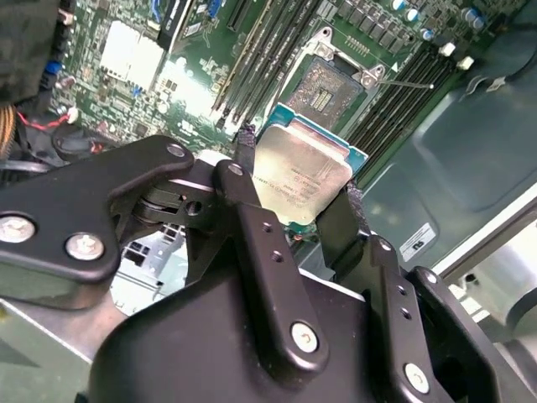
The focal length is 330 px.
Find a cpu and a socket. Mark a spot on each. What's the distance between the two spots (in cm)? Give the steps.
Cpu: pixel (300, 170), depth ~ 14.3 cm
Socket: pixel (332, 85), depth ~ 28.8 cm
Gap across the image ~ 9.7 cm
Depth gap = 28.8 - 14.3 = 14.5 cm
Distance = sqrt(gap across the image**2 + depth gap**2) = sqrt(9.7**2 + 14.5**2) = 17.4 cm
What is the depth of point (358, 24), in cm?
26.4
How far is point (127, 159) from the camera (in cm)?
8.8
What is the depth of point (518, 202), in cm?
17.6
